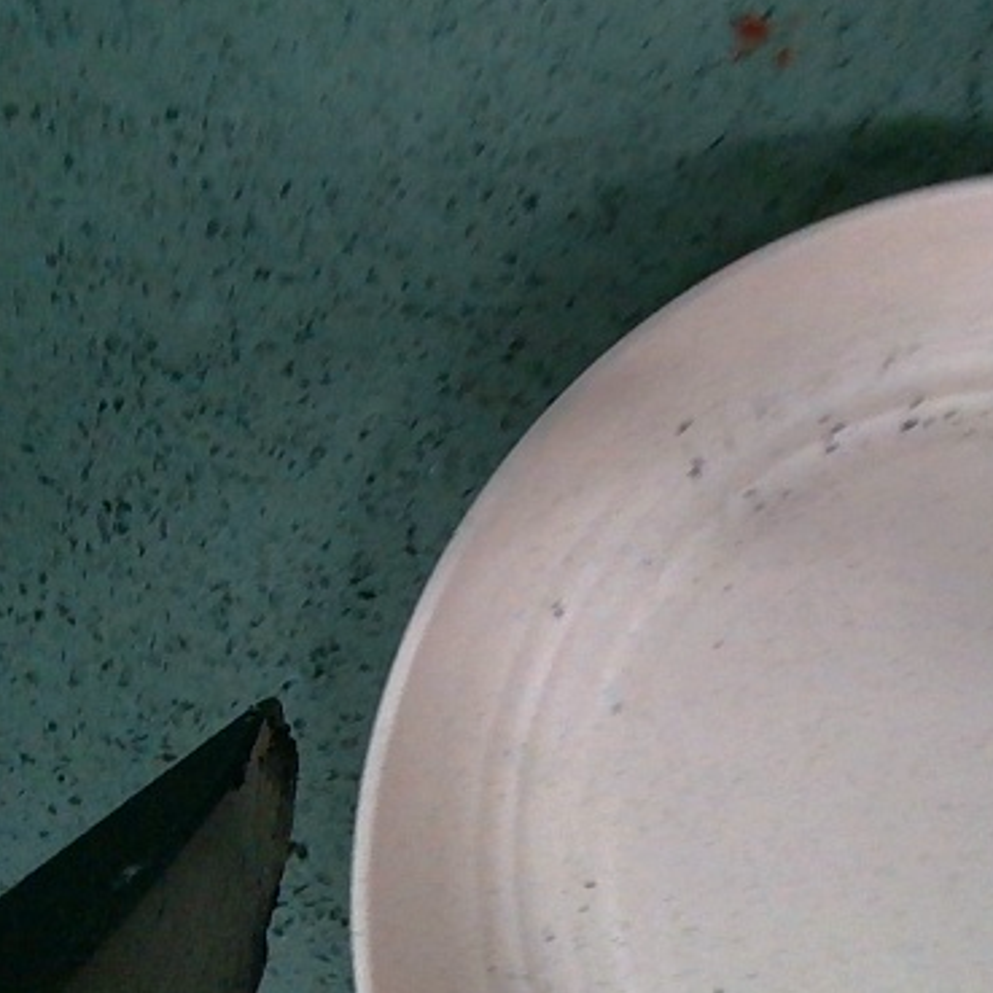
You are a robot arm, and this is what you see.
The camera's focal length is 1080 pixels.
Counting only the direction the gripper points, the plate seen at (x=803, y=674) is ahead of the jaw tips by 7.2 cm.
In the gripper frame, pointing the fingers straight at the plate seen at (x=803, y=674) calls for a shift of 2.0 cm to the right and 4.9 cm down.
